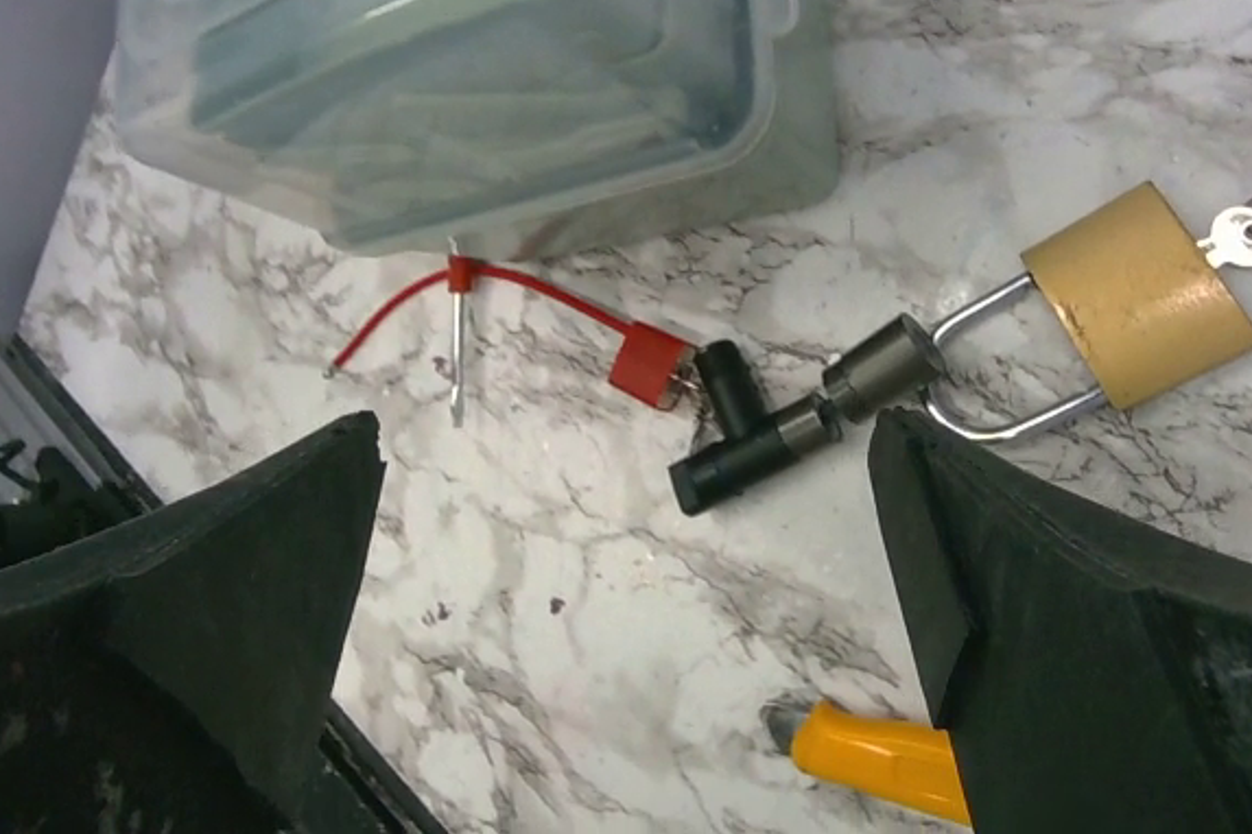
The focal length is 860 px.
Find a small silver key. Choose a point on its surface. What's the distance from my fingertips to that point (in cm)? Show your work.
Where the fingertips would meet: pixel (630, 431), depth ≈ 14.9 cm
Small silver key: pixel (1242, 241), depth ≈ 29.1 cm
Ahead = object depth - fingertip depth = 29.1 - 14.9 = 14.2 cm
Right of the fingertips ≈ 20.4 cm
Down from the fingertips ≈ -4.6 cm
Straight-line distance = √(ahead² + right² + down²) = √(14.2² + 20.4² + (-4.6)²) = 25.3 cm
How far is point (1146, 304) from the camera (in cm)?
29.0
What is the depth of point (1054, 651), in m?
0.083
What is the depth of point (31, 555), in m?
0.615
